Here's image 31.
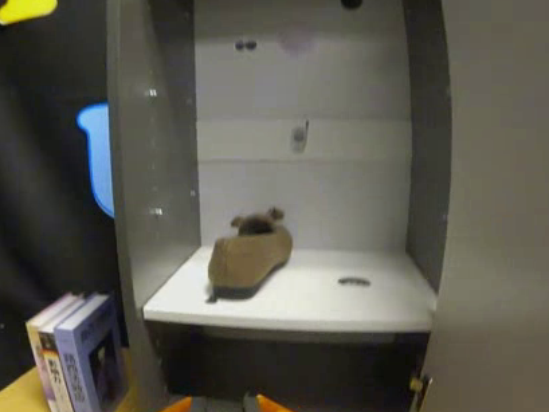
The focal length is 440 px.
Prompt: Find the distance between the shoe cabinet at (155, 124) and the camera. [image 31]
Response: About 50.0cm

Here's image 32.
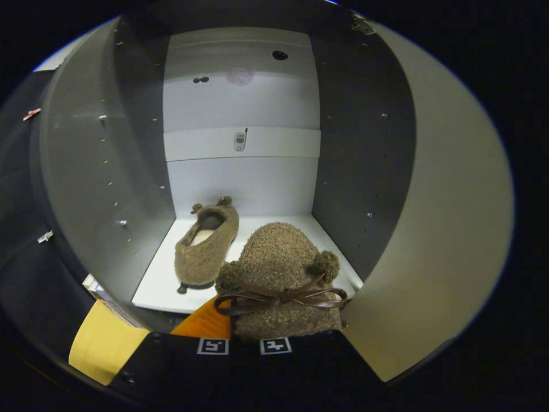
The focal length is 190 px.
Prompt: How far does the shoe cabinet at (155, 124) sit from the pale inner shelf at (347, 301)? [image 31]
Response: About 32.1cm

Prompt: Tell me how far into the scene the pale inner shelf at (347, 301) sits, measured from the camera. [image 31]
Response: About 46.8cm

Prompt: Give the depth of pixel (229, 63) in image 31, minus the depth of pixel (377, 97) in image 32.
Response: 48.8cm

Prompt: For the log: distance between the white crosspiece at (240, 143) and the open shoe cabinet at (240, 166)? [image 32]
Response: About 5.6cm

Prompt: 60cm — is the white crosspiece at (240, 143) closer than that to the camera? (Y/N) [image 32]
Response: Y

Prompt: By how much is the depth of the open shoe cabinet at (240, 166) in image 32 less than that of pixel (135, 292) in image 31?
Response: 6.0cm

